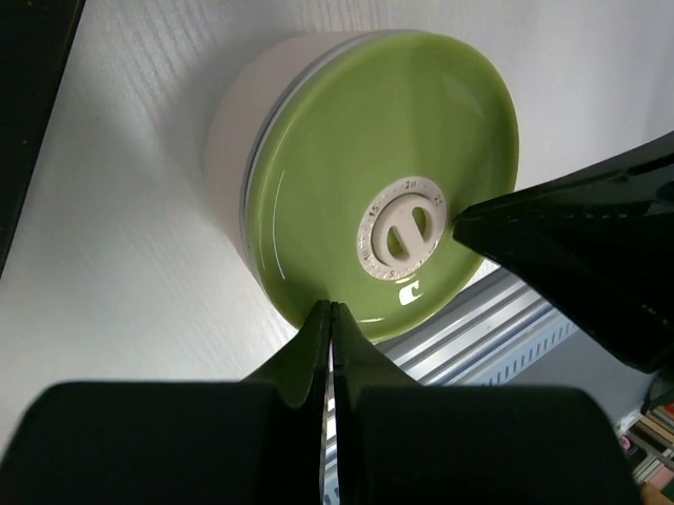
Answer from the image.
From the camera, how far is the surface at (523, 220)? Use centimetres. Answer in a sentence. From where the picture was taken, the surface at (523, 220) is about 14.1 cm away.
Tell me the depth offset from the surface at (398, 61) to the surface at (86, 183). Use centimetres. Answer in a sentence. The range offset of the surface at (86, 183) beyond the surface at (398, 61) is 3.5 cm.
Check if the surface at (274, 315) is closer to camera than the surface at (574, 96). yes
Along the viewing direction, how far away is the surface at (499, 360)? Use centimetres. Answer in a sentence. The depth of the surface at (499, 360) is 39.1 cm.
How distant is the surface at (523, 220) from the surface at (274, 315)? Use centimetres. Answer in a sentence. Measured point to point, the surface at (274, 315) and the surface at (523, 220) are 14.3 cm apart.
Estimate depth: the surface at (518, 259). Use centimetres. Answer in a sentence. The camera is separated from the surface at (518, 259) by 15.4 cm.
